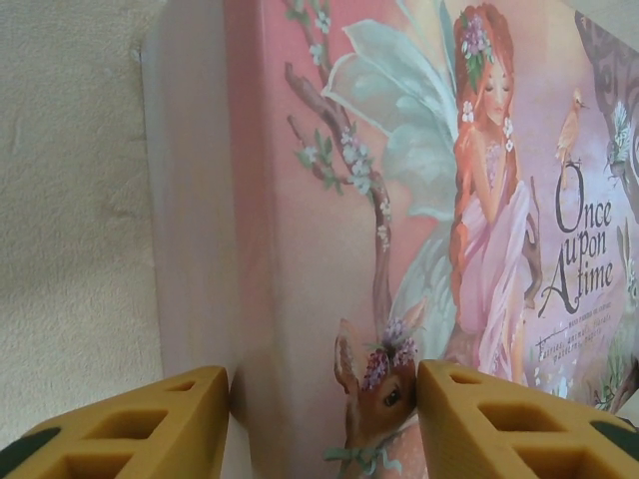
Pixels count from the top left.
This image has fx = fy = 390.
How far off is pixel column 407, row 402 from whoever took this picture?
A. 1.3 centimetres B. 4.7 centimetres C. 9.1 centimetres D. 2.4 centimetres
C.
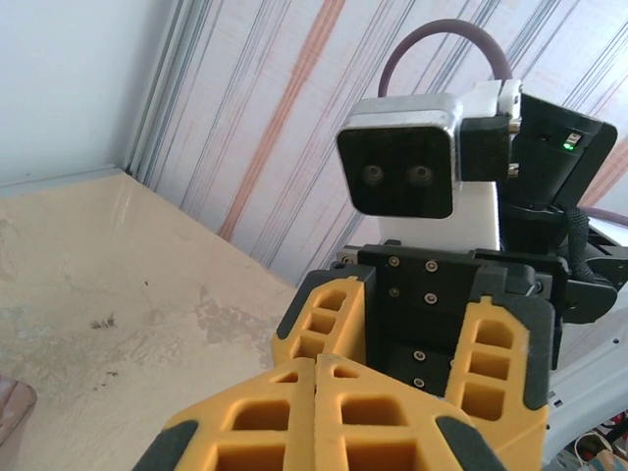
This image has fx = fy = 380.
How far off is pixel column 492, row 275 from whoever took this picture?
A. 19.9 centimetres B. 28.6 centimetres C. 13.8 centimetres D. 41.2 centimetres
C.
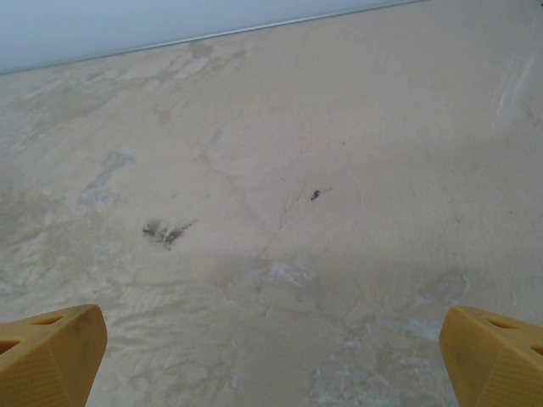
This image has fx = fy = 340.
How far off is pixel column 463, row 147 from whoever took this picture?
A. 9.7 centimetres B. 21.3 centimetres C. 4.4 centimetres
B.
